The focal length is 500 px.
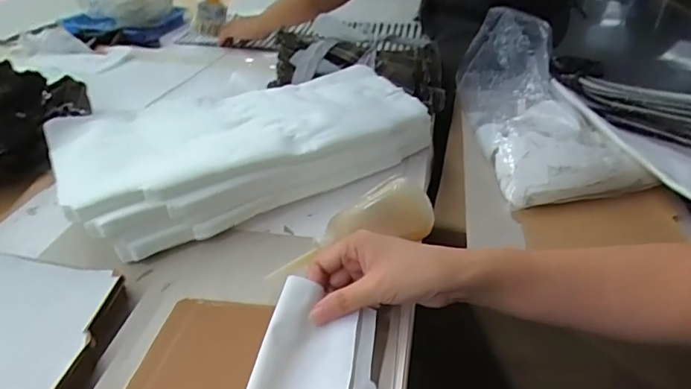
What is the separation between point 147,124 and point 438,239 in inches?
14.00

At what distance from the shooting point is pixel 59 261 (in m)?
0.463

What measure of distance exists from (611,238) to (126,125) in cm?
59.0

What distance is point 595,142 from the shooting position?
646mm

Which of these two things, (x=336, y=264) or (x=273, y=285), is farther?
(x=273, y=285)

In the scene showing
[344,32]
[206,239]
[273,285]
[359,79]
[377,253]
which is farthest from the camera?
[344,32]

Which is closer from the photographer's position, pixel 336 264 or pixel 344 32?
pixel 336 264

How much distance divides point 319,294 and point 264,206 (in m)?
0.162

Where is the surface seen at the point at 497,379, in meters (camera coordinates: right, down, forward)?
(0.207, 0.253, 0.676)

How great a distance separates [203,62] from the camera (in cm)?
106.7

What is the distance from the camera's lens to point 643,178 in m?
0.628

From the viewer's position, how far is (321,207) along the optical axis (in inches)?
22.23

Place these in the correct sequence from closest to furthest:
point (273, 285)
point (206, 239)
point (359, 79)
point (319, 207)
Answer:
point (273, 285)
point (206, 239)
point (319, 207)
point (359, 79)

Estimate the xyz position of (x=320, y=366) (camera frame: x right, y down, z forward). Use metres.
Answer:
(-0.018, 0.125, 0.361)

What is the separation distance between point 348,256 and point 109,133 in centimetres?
32.0

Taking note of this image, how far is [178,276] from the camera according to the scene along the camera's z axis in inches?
18.34

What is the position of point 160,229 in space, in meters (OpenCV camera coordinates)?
(-0.181, 0.034, 0.484)

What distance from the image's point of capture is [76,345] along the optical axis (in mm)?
376

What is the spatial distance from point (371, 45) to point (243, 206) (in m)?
0.454

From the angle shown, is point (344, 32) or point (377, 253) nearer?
point (377, 253)

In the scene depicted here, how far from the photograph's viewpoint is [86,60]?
0.932 m

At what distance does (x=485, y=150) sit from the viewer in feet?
2.251

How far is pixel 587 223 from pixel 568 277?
0.249 m
